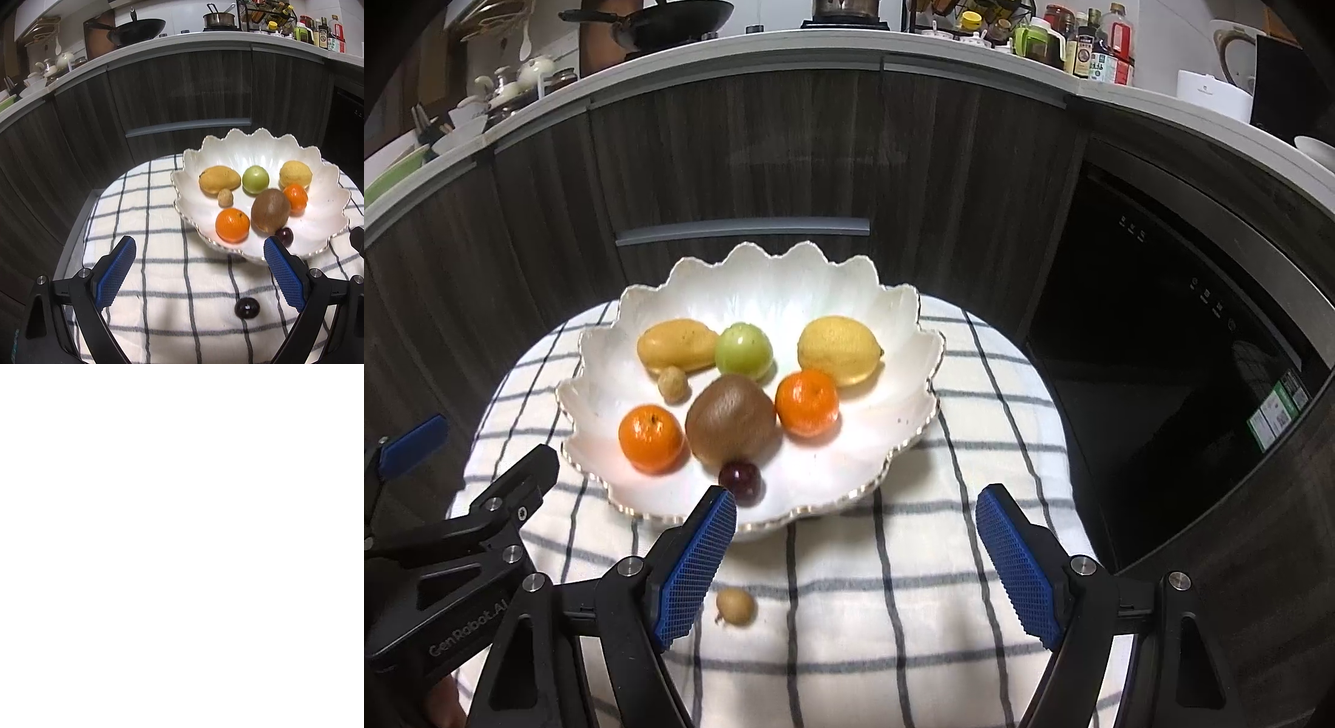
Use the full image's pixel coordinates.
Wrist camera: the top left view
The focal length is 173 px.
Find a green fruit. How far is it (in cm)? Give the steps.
Pixel: (255, 179)
Edges: (242, 188), (267, 171)
Size in the image = √((267 - 242)² + (188 - 171)²) = 30 px
Actual size ≈ 5.1 cm
Depth = focal length × actual size / size in the image = 173 × 5.1 / 30 = 29.4 cm
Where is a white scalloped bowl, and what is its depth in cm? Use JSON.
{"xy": [328, 179], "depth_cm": 24.7}
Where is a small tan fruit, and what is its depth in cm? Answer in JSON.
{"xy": [225, 198], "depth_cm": 26.9}
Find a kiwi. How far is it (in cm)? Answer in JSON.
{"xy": [270, 210], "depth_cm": 21.4}
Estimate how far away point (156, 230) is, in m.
0.268
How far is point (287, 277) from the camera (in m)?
0.072
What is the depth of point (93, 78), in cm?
53.4
